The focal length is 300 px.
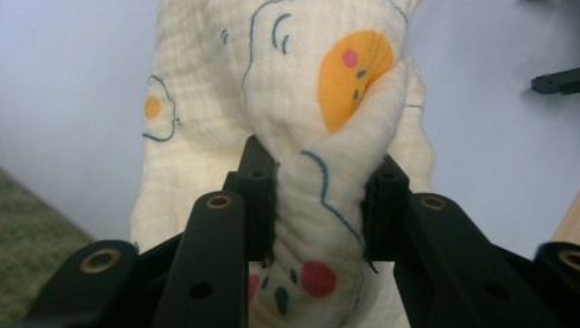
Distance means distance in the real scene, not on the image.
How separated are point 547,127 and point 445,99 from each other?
3.62 inches

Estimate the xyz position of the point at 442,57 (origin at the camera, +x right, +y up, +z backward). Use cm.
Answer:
(13.4, 9.3, -26.3)

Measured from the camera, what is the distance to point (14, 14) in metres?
0.25

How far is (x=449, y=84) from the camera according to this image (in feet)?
0.85

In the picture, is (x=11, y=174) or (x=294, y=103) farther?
(x=11, y=174)

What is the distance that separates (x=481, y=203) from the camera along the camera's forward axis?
248mm

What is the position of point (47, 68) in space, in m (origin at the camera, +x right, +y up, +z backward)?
(-0.200, 0.079, -0.247)

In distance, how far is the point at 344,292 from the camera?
8.6 centimetres

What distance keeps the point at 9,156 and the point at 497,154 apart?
0.40 m

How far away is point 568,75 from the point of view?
23.2 centimetres

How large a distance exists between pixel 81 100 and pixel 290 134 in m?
0.23

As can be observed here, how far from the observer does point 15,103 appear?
0.24 m

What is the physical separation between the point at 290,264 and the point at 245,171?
1.17 inches

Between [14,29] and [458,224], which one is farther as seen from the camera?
[14,29]

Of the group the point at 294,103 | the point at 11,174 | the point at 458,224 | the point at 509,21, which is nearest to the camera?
the point at 458,224

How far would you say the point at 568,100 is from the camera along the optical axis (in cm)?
26.3

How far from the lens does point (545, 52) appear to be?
0.879 feet

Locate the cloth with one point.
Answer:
(321, 136)
